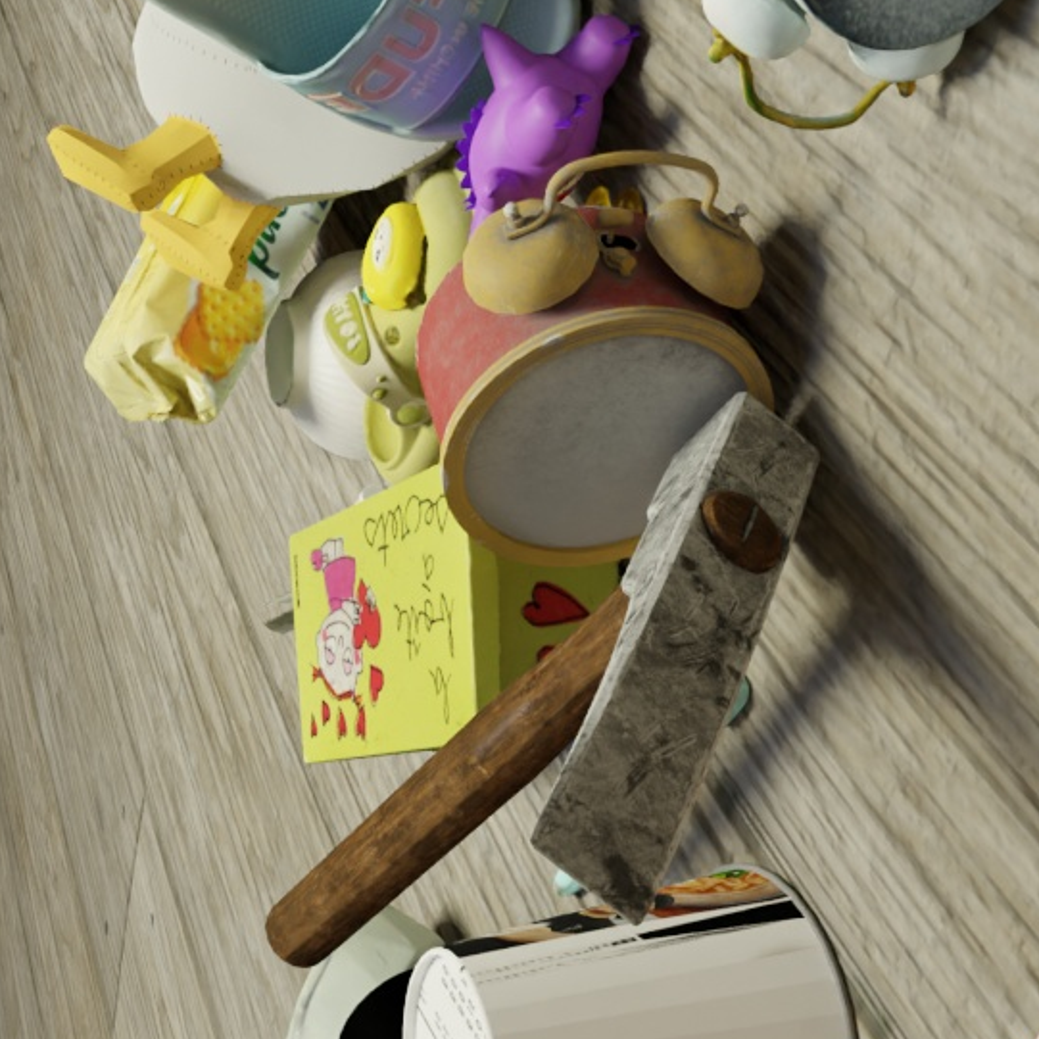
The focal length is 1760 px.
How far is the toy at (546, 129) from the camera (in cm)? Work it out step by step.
Edges: (489, 27), (489, 214)
Actual size ≈ 7.5 cm
Size in the image = 214 - 27 = 187 px
Distance from the camera = focal length · actual size / size in the image = 1760 · 7.5 / 187 = 70.6 cm
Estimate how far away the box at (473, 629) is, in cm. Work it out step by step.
Edges: (289, 581), (617, 581)
Actual size ≈ 14.9 cm
Size in the image = 617 - 289 = 328 px
Distance from the camera = focal length · actual size / size in the image = 1760 · 14.9 / 328 = 80.0 cm
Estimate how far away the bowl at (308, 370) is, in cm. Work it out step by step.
Edges: (343, 252), (351, 460)
Actual size ≈ 11.4 cm
Size in the image = √((351 - 343)² + (460 - 252)²) = 208 px
Distance from the camera = focal length · actual size / size in the image = 1760 · 11.4 / 208 = 96.5 cm
